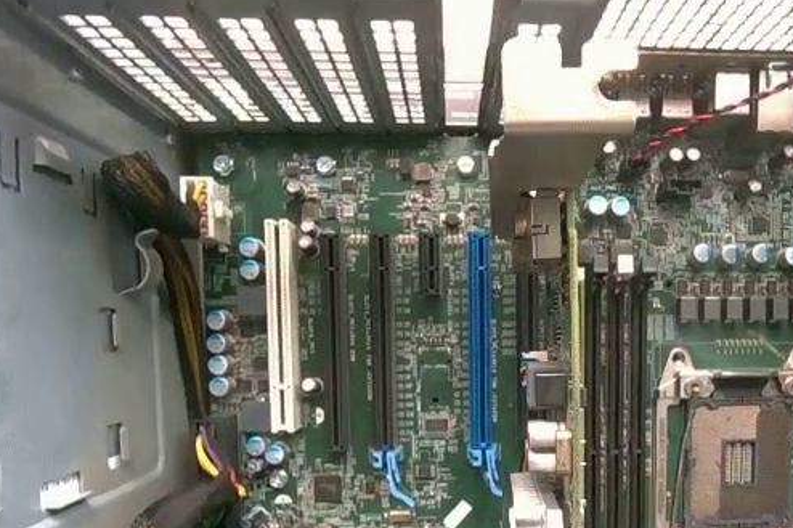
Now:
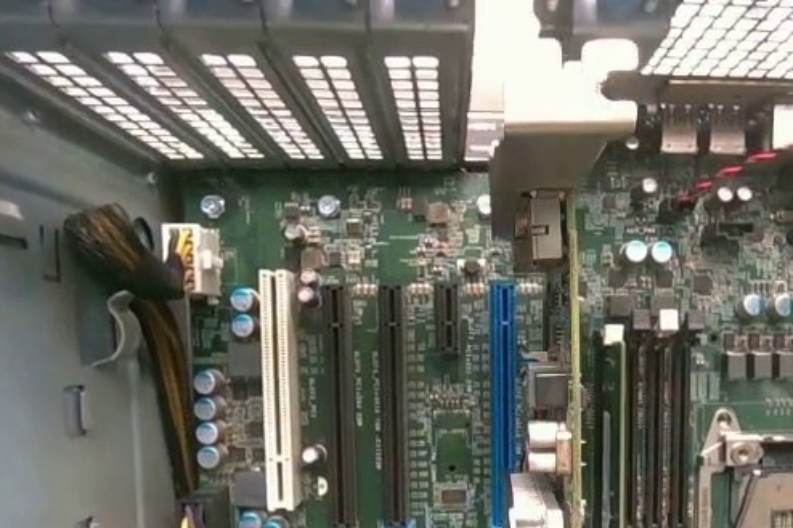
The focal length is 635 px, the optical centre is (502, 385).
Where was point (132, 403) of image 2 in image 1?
[153, 332]
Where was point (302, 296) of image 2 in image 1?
[302, 243]
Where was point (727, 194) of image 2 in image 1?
[678, 155]
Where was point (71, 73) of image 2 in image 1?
[111, 35]
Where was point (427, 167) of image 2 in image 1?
[413, 131]
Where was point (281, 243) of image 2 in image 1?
[284, 197]
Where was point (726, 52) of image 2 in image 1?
[669, 24]
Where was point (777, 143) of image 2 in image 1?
[718, 107]
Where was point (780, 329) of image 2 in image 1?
[729, 277]
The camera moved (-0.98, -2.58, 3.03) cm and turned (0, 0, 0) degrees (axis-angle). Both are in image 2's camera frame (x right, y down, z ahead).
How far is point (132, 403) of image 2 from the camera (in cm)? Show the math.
In image 1: (153, 332)
Lens distortion: small
Corrected for the turn = (153, 332) rotated by (0, 0, 0) degrees = (153, 332)
Shift in y = 332 − 403 = -71 px
Pixels from centre = 332 − 385 = -53 px
Depth = (focal length × move down − pixels from centre × move ahead) ÷ shift = (635 × (-2.58) − (-53) × 3.03) ÷ (-71) = (-1638.3 − (-160.59)) ÷ (-71) = -1477.71 ÷ (-71) = 20.8 cm
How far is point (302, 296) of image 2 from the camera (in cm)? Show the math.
In image 1: (302, 243)
Lens distortion: small
Corrected for the turn = (302, 243) rotated by (0, 0, 0) degrees = (302, 243)
Shift in y = 243 − 296 = -53 px
Pixels from centre = 243 − 385 = -142 px
Depth = (focal length × move down − pixels from centre × move ahead) ÷ shift = (635 × (-2.58) − (-142) × 3.03) ÷ (-53) = (-1638.3 − (-430.26)) ÷ (-53) = -1208.04 ÷ (-53) = 22.8 cm
